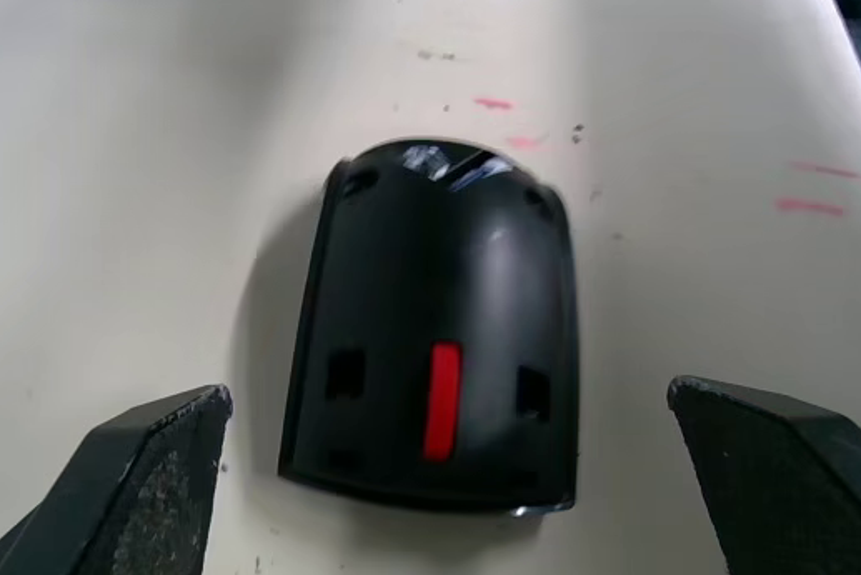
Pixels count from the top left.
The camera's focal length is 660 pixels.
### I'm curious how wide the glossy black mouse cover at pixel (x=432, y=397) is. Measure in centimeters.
5.8 centimeters

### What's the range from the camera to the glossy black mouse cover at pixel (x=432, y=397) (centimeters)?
11.6 centimeters

